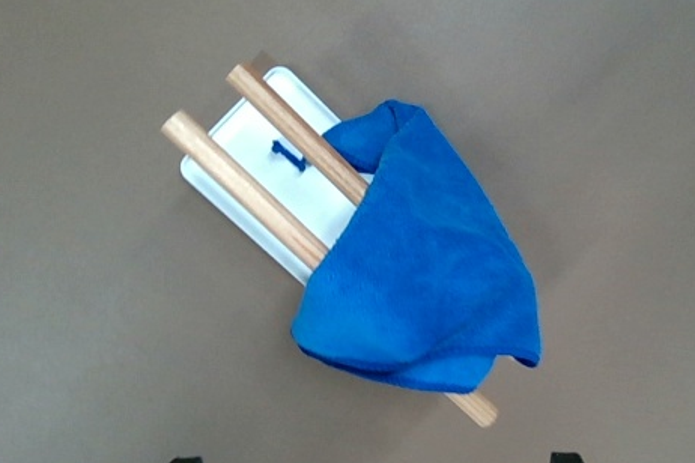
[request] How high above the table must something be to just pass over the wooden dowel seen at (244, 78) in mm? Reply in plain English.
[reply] Its top is 113mm up.
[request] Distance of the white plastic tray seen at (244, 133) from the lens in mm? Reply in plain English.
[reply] About 411mm from the camera.
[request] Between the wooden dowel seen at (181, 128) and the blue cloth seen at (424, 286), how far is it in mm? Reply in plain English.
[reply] 148mm
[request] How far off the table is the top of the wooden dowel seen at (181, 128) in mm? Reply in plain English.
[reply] It reaches 139mm.
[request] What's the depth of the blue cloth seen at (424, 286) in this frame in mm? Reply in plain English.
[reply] 322mm or so.
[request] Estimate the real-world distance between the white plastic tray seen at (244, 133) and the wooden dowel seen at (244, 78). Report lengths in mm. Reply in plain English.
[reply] Around 113mm.
